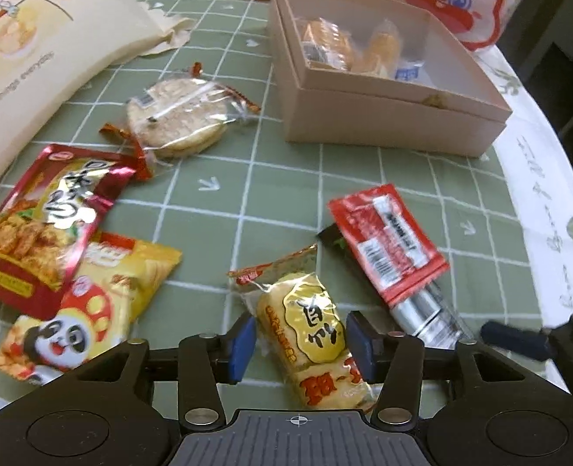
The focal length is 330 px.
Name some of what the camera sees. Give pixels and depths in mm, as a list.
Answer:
- yellow rice-cracker packet [314, 337]: 133 mm
- box [388, 111]: 226 mm
- green cloth [253, 180]: 222 mm

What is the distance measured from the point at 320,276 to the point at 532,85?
97.05 inches

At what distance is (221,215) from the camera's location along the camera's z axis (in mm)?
204

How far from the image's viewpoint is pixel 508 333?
172mm

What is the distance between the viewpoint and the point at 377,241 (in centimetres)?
19.4

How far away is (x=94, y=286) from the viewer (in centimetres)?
14.3

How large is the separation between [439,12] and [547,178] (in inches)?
12.01

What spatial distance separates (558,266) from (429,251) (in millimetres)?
181

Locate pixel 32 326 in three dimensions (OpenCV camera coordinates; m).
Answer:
(-0.133, 0.047, 0.127)

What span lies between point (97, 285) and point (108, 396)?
98 mm

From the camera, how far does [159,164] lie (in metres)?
0.215

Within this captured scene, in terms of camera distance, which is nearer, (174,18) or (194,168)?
(194,168)

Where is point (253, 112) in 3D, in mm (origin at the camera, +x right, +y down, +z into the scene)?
(-27, -96, 247)

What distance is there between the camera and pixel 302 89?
20.4cm

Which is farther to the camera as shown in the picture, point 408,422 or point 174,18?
point 174,18

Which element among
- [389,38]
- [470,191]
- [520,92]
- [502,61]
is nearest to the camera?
[470,191]

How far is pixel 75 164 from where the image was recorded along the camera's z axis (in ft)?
0.611

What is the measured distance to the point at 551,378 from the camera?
7.27 inches
